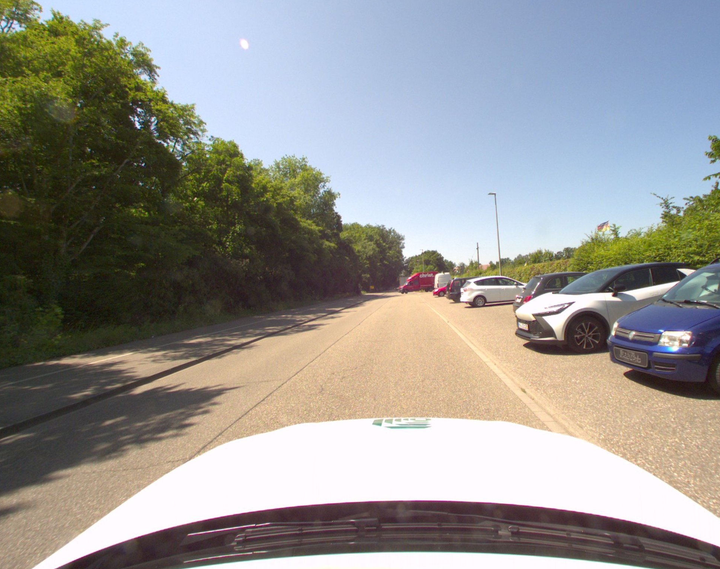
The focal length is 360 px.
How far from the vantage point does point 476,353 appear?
7417 millimetres

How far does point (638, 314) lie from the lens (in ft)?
15.2

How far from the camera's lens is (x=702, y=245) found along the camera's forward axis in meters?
9.23

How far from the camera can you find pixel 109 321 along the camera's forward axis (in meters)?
14.1

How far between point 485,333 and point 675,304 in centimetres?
537

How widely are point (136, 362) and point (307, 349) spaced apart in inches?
152

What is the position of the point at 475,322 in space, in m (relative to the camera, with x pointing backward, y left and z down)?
(-12.30, -4.07, 1.30)

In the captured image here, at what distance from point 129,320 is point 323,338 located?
8.55 metres

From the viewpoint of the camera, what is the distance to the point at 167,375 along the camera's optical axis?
7.89 m

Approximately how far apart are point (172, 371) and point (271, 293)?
23.0 meters

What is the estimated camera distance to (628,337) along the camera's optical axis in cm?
448

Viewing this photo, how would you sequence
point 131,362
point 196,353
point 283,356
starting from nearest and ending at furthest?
point 283,356, point 131,362, point 196,353

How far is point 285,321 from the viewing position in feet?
61.3

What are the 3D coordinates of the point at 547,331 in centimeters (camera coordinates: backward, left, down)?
(-661, -361, 89)

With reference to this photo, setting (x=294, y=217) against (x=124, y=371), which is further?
(x=294, y=217)

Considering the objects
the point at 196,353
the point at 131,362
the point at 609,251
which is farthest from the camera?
the point at 609,251

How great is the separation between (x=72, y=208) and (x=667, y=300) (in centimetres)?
1778

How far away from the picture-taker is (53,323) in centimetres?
1134

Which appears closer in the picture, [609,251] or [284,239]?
[609,251]

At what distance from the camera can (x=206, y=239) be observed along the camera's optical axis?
71.9ft

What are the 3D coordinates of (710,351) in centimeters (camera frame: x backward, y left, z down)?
(-368, -394, 74)

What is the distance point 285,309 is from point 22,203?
17.6 m

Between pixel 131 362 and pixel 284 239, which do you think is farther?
pixel 284 239
